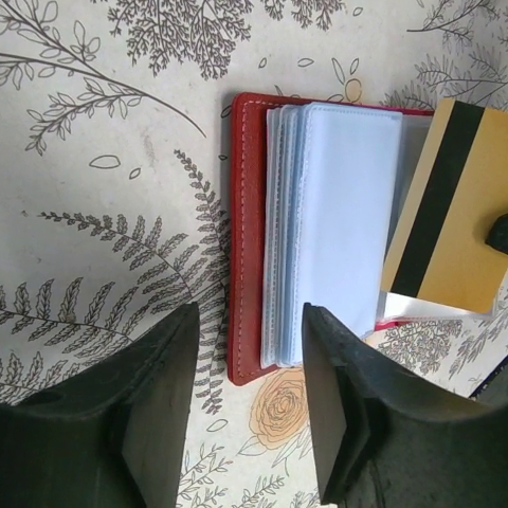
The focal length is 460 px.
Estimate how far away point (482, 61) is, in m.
0.232
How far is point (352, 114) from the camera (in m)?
0.162
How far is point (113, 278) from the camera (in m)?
0.138
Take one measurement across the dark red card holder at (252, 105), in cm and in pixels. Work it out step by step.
Actual size ≈ 10.3 cm
Edge pixels: (233, 382), (274, 96)
Apparent size = √((274 − 233)² + (382 − 96)²) = 289 px
